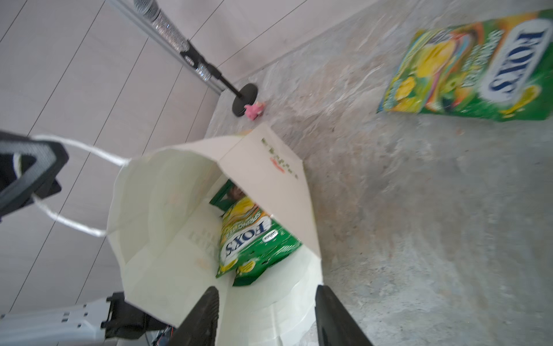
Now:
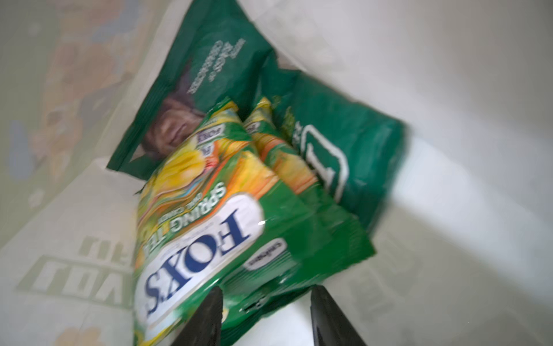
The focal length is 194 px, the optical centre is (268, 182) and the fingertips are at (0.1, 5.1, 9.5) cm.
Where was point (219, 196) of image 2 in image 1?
[257, 216]
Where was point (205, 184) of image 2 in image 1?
[253, 212]
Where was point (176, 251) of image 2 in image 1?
[239, 234]
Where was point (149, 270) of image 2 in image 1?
[228, 241]
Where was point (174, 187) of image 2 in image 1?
[240, 213]
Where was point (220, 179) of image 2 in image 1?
[259, 210]
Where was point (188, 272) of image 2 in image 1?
[243, 240]
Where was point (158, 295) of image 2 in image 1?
[231, 249]
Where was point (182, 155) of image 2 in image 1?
[244, 200]
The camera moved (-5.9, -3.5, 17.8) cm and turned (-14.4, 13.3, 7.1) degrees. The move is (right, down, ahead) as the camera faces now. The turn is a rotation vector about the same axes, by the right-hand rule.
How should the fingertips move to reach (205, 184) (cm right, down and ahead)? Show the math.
In image 1: (253, 212)
Lens distortion: small, but non-square pixels can throw off triangulation
Depth by eye ~ 14.6 cm
Right of the camera = (x - centre x) * depth / focal length = (205 - 268) * 14.6 / 194 = -4.7 cm
Down from the camera = (y - centre y) * depth / focal length = (184 - 182) * 14.6 / 194 = 0.2 cm
From the fingertips = (right, down, depth) - fingertips = (-4.7, 0.2, 14.6) - (0.1, 5.1, 9.5) = (-4.8, -4.9, 5.1) cm
If I closed now, would that point be between the fingertips? no
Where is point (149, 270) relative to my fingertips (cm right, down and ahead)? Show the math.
In image 1: (228, 241)
Lens distortion: small
Without the rotation = (228, 241) rotated by (14.4, -13.3, -7.1) degrees = (186, 200)
Shift in y = 200 - 270 = -70 px
Pixels from centre = 200 - 182 = 18 px
Depth = (focal length * move down - pixels from centre * move ahead) / shift = (194 * (-3.5) - 18 * 17.8) / (-70) = (-679 - 320.4) / (-70) = -999.4 / (-70) = 14.3 cm
Right of the camera ~ -8.7 cm
Down from the camera ~ 6.0 cm
From the fingertips = (right, down, depth) - fingertips = (-8.7, 6.0, 14.3) - (0.1, 5.1, 9.5) = (-8.8, 0.9, 4.8) cm
If I closed now, would that point be between the fingertips? no
